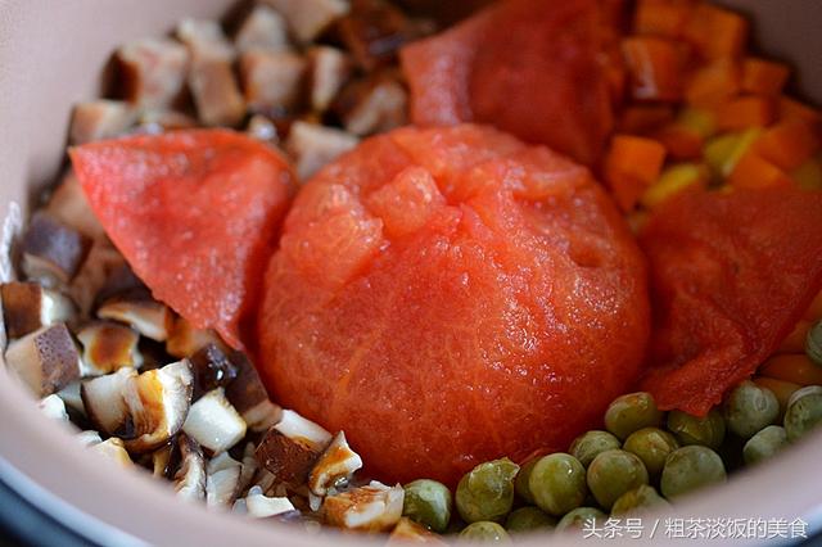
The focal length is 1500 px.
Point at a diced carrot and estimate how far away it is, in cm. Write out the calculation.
Pixel: (632, 167)
Edges: (619, 206), (642, 138)
Apparent size = sqrt((642 - 619)^2 + (206 - 138)^2) = 72 px
Physical size ≈ 1.3 cm
Depth = focal length * physical size / apparent size = 1500 * 1.3 / 72 = 27.1 cm
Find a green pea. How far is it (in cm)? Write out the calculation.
Pixel: (487, 491)
Edges: (465, 520), (511, 461)
Apparent size = sqrt((511 - 465)^2 + (520 - 461)^2) = 75 px
Physical size ≈ 1.1 cm
Depth = focal length * physical size / apparent size = 1500 * 1.1 / 75 = 22.0 cm
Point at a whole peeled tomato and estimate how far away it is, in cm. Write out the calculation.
Pixel: (451, 302)
Edges: (258, 317), (644, 286)
Apparent size = sqrt((644 - 258)^2 + (317 - 286)^2) = 387 px
Physical size ≈ 6.1 cm
Depth = focal length * physical size / apparent size = 1500 * 6.1 / 387 = 23.6 cm
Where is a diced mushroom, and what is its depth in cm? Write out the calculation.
Pixel: (212, 73)
Edges: (195, 19), (226, 125)
Apparent size = sqrt((226 - 195)^2 + (125 - 19)^2) = 110 px
Physical size ≈ 2.1 cm
Depth = focal length * physical size / apparent size = 1500 * 2.1 / 110 = 28.6 cm
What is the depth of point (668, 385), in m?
0.231
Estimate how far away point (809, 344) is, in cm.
22.3
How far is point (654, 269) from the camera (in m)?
0.252
